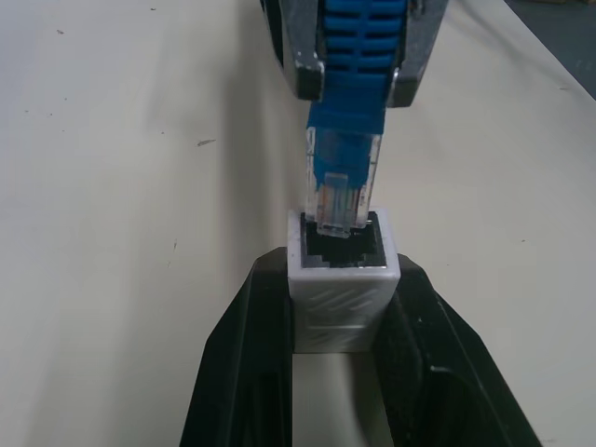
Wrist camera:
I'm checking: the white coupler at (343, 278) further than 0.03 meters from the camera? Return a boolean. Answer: true
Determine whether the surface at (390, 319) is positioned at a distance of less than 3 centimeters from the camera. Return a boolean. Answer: false
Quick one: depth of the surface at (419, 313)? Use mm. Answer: About 66 millimeters from the camera.
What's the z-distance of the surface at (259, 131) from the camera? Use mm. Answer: About 148 millimeters.
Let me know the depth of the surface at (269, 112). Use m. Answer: 0.156 meters or so.
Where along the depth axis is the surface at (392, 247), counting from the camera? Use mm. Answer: Depth: 72 millimeters.
